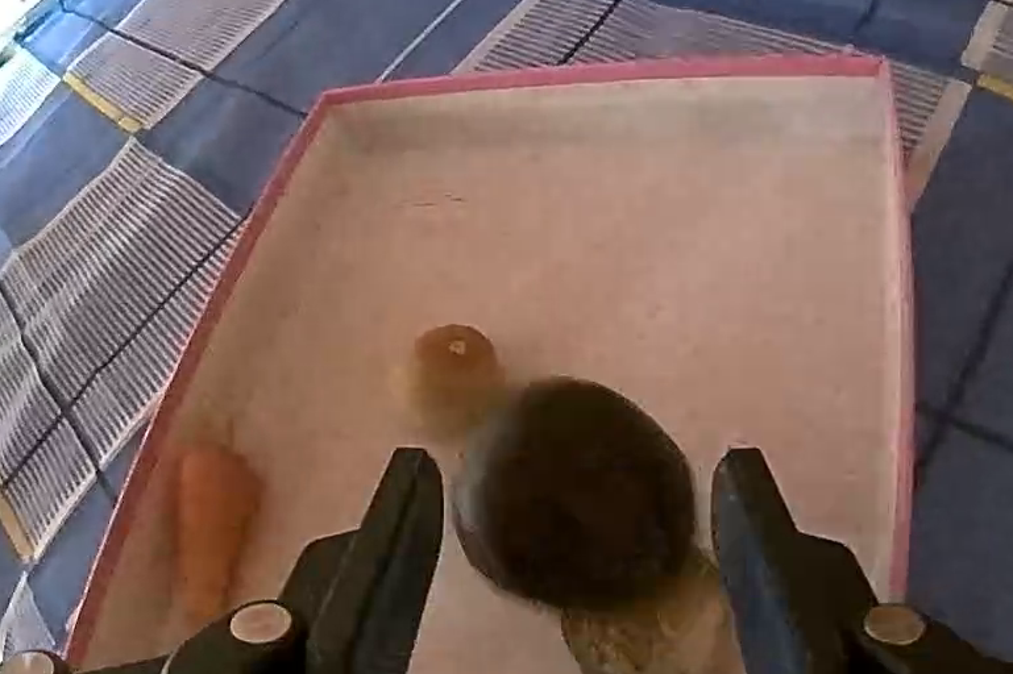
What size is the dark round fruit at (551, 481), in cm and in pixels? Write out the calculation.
Real size ≈ 3.7 cm
Edges: (488, 418), (658, 588)
Size in pixels = √((658 − 488)² + (588 − 418)²) = 240 px
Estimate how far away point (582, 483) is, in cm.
11.4
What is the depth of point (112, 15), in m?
0.52
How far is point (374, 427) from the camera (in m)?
0.22
